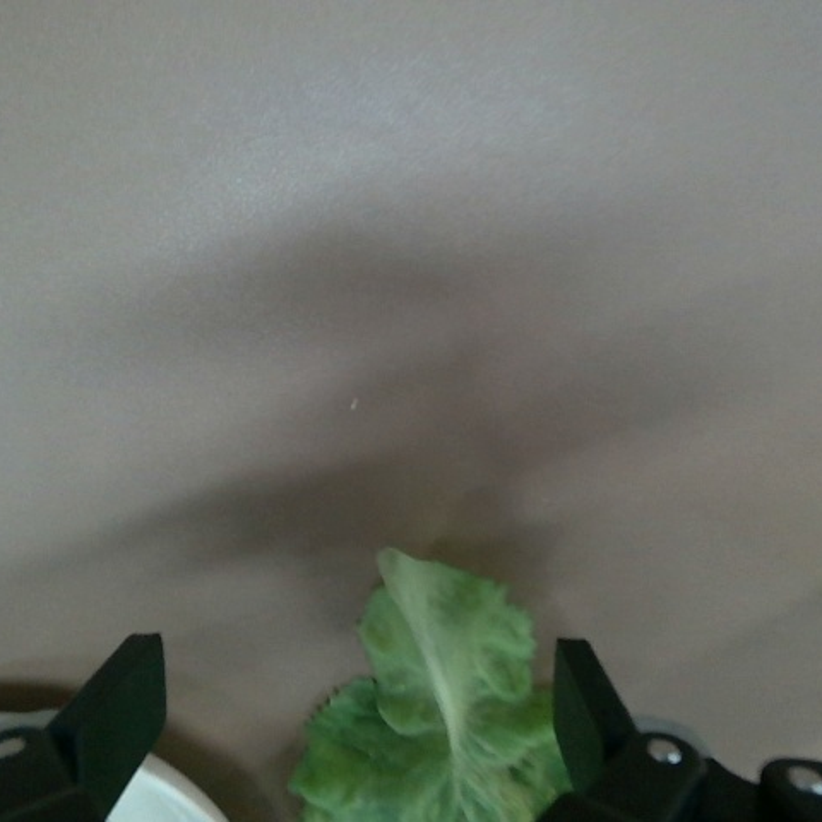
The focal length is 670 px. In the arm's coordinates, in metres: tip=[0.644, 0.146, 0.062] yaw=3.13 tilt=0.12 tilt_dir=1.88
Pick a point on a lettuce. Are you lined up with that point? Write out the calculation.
Lettuce: at (442, 737)
Spot straight below the gripper: (369, 537)
Offset right in the picture: about 0.025 m
Offset up in the picture: about -0.074 m
Picture right, in the arm's axes = (cos(yaw), sin(yaw)) = (cos(3.13), sin(3.13)) = (-1.000, 0.012)
Picture up, in the arm's axes = (-sin(yaw), cos(yaw)) = (-0.012, -1.000)
Move = offset right * picture right + offset up * picture up = 0.025 * (-1.000, 0.012) + (-0.074) * (-0.012, -1.000) = (-0.024, 0.074) m
New position = tip + move = (0.644, 0.146) + (-0.024, 0.074) = (0.620, 0.220) m
Distance to move = sqrt((-0.024)^2 + 0.074^2) = 0.078 m
Lined up (within 0.02 m)? 0.078 >= 0.02, so no
